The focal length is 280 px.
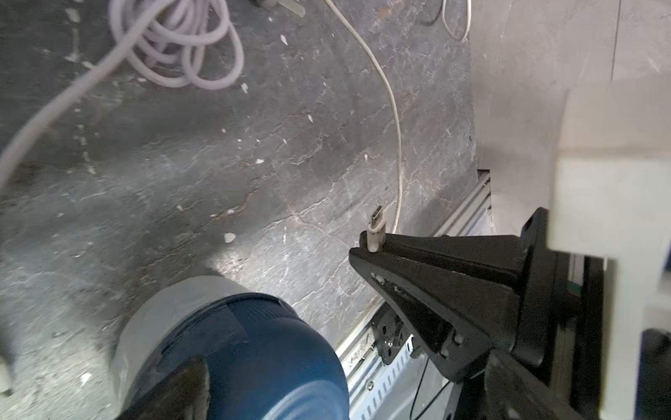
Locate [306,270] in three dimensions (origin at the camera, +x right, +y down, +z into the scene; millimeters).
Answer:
(-25, 50, 249)

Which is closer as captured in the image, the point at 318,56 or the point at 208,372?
the point at 208,372

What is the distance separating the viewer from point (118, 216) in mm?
155

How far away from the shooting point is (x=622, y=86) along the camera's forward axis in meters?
0.058

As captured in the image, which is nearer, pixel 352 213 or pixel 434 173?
pixel 352 213

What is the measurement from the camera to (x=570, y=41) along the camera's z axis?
1.351ft

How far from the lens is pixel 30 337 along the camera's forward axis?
137mm

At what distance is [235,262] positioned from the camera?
0.203 metres

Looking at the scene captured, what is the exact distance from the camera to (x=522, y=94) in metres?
0.480

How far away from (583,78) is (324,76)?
1.433ft

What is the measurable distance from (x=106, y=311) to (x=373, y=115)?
0.839 feet

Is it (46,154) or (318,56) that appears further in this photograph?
(318,56)

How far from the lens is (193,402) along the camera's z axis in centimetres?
8.7

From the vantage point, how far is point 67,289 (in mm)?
144

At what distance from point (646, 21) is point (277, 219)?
534 millimetres

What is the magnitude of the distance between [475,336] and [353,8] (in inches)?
10.62

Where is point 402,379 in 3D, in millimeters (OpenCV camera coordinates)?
(95, 221, 386)
